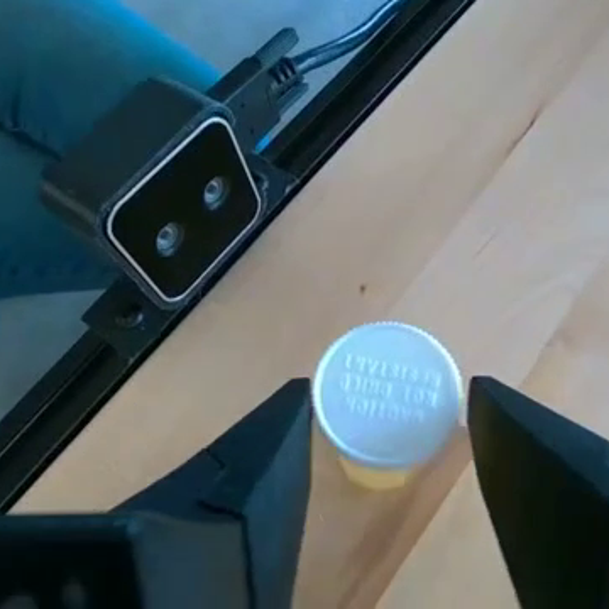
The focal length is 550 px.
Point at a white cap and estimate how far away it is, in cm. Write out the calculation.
Pixel: (384, 393)
Opposite edges: (344, 334), (429, 462)
Apparent span = √((429 − 344)² + (462 − 334)²) = 154 px
Physical span ≈ 2.7 cm
Depth = focal length × physical span ÷ apparent span = 550 × 2.7 ÷ 154 = 9.6 cm
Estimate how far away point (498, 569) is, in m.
0.136
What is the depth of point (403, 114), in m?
0.198
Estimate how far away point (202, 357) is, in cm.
16.4
